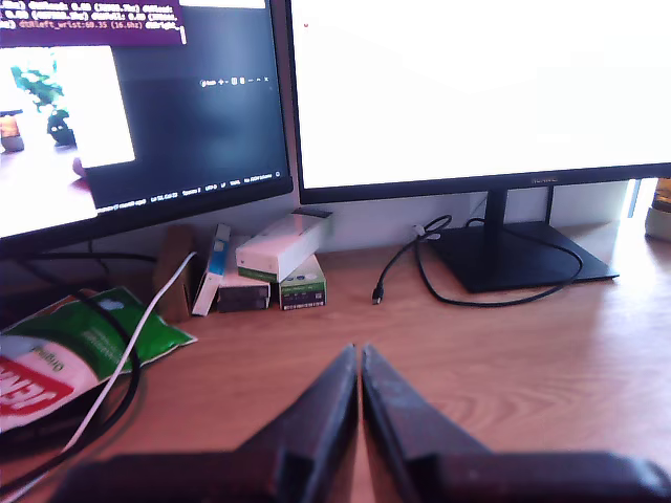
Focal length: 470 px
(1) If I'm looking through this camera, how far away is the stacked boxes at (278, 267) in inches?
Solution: approx. 19.0 in
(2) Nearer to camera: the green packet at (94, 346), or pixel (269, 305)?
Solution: the green packet at (94, 346)
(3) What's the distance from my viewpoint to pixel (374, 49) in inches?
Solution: approx. 17.7 in
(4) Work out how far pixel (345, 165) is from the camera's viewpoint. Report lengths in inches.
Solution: approx. 19.4 in
